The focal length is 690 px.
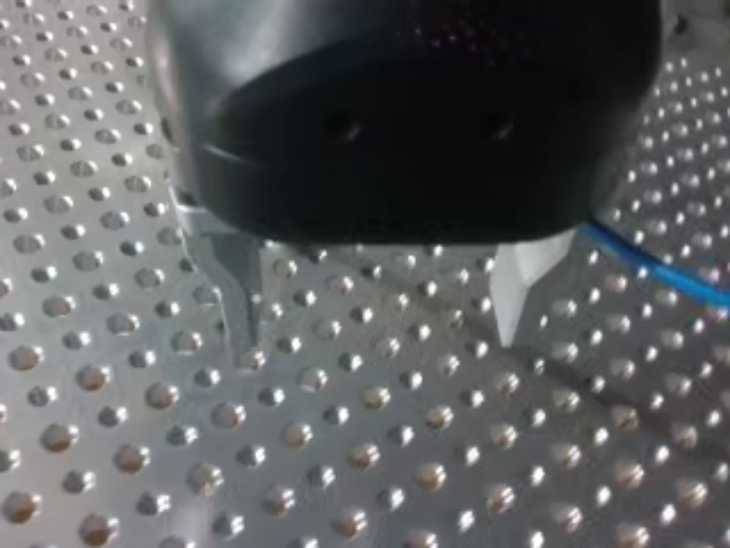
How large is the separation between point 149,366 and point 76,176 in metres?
0.085

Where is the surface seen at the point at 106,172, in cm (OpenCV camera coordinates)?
(-9.4, -3.7, 24.9)

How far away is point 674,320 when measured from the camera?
10.29 inches

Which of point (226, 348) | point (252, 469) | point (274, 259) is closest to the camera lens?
point (252, 469)

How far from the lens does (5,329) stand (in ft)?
0.657

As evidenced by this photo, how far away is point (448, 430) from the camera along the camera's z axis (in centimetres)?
20.9

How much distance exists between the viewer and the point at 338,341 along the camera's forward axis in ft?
0.728

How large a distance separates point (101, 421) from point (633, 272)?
20.1 cm

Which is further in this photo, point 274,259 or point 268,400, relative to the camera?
point 274,259

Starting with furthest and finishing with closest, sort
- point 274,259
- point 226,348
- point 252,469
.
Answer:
1. point 274,259
2. point 226,348
3. point 252,469

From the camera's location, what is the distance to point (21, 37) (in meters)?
0.290

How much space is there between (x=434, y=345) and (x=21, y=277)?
0.436 feet

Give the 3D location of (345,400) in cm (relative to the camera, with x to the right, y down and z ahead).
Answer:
(-0.6, 3.8, 20.8)

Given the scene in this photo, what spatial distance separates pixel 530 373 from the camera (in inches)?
9.07

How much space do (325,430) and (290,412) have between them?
0.011 m

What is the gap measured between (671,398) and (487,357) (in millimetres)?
64

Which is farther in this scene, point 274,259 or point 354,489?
point 274,259

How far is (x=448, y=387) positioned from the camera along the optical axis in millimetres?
219

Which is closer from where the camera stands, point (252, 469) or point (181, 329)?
point (252, 469)

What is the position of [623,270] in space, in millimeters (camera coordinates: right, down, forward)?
(100, -1, 274)

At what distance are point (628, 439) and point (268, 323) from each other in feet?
0.392

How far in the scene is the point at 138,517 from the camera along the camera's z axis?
0.171 m

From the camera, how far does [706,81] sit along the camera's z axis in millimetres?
390
